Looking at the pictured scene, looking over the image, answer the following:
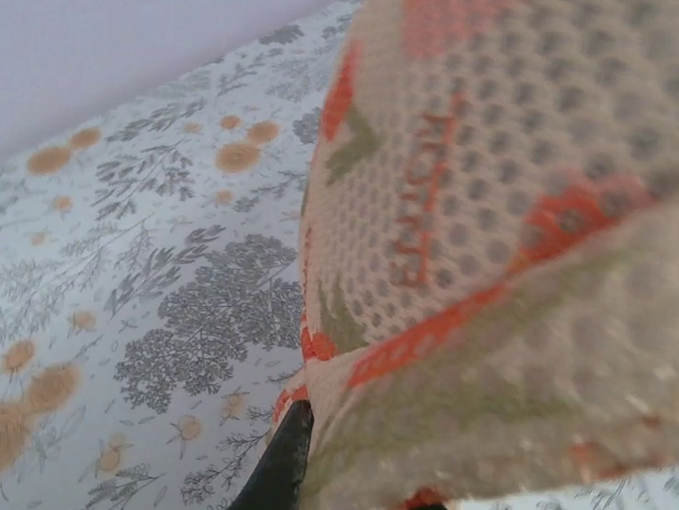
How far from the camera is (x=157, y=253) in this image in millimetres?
370

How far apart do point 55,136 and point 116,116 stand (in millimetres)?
62

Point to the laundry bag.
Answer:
[544,209]

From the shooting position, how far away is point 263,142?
0.45m

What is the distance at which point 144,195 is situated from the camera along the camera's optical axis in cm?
41.1

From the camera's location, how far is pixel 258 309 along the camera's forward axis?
13.25 inches

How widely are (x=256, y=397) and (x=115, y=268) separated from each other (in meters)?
0.16

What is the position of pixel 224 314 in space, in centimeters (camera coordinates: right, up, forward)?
(-8.0, -4.1, 33.5)

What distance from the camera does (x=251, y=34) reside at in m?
0.58

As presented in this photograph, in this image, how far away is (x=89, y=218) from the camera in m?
0.40

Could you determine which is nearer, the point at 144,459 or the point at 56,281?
the point at 144,459

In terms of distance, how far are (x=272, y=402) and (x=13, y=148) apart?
14.63 inches

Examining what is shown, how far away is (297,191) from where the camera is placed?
40.9cm

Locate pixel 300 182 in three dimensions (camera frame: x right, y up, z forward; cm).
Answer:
(-3.4, 6.2, 41.5)

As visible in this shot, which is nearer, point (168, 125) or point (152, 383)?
point (152, 383)

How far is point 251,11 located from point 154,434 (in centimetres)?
48.0

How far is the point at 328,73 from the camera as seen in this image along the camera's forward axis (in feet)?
1.72

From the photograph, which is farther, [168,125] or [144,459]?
[168,125]
